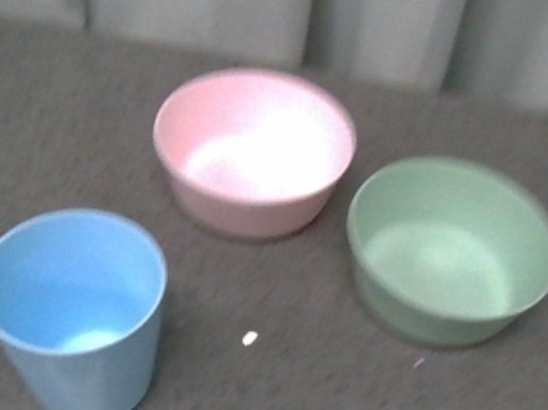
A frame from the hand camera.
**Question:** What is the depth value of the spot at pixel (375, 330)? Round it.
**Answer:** 45cm

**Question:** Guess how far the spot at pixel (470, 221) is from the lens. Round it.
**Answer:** 49cm

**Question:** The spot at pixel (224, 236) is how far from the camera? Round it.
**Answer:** 50cm

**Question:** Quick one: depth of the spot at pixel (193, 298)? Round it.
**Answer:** 46cm

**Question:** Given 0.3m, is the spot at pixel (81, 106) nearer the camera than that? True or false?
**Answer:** false

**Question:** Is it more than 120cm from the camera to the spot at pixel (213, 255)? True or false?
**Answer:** false

